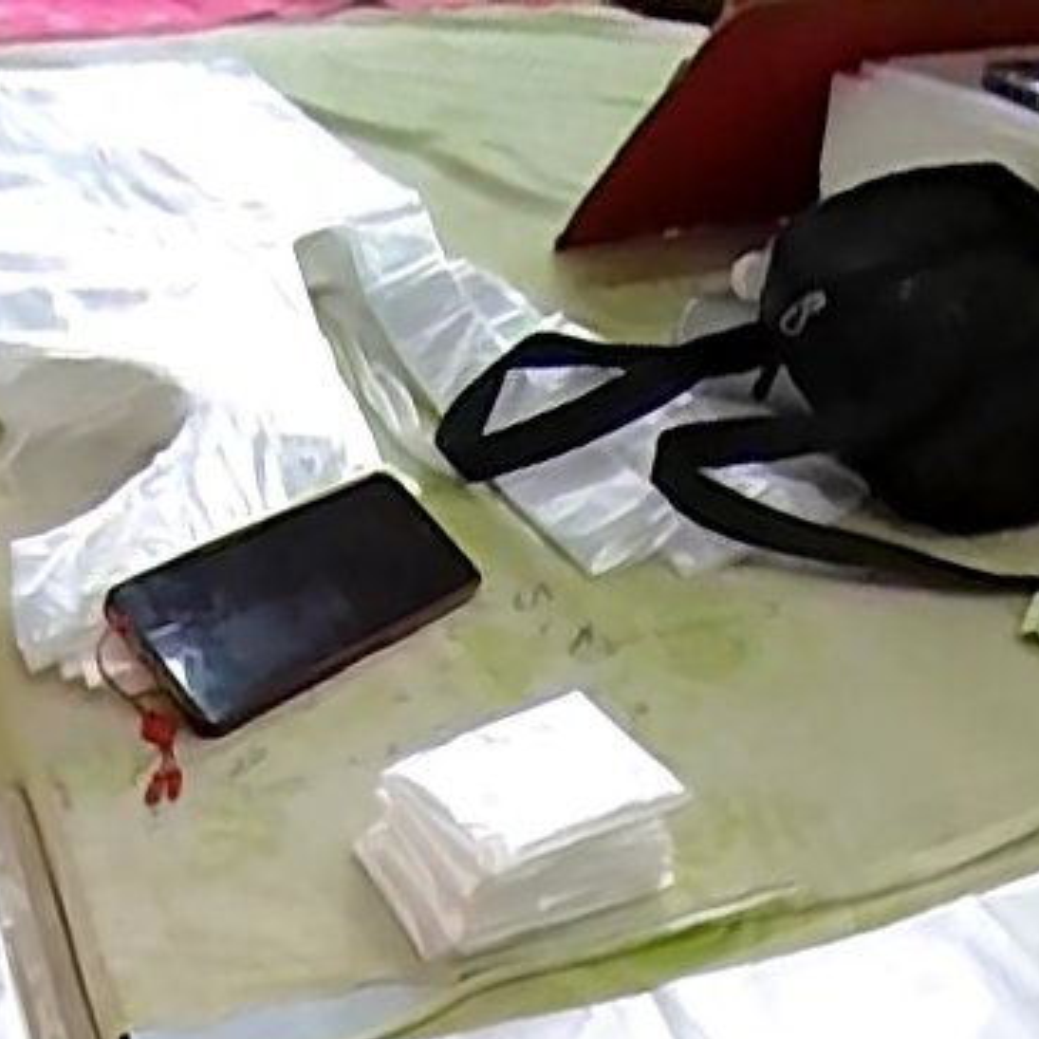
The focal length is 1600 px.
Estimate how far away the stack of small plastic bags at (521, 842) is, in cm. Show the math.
Endpoints: (373, 885), (673, 772)
Real span: about 11.3 cm
Apparent span = sqrt((673 - 373)^2 + (885 - 772)^2) = 321 px
Distance from the camera = focal length * real span / apparent span = 1600 * 11.3 / 321 = 56.3 cm
